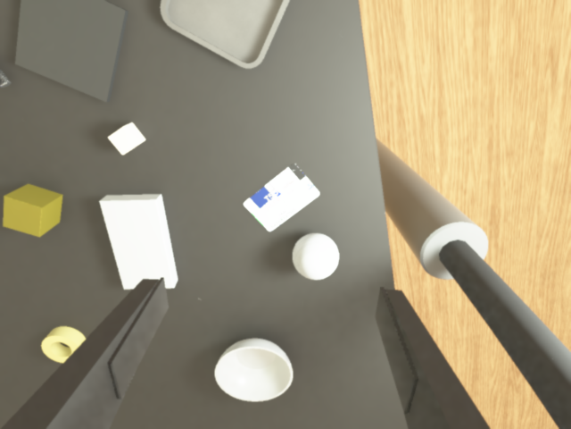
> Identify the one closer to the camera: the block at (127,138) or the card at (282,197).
The block is nearer.
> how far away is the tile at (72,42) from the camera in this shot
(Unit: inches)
It's 13.8 in away.
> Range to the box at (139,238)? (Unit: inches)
The camera is 17.1 in from the box at (139,238).
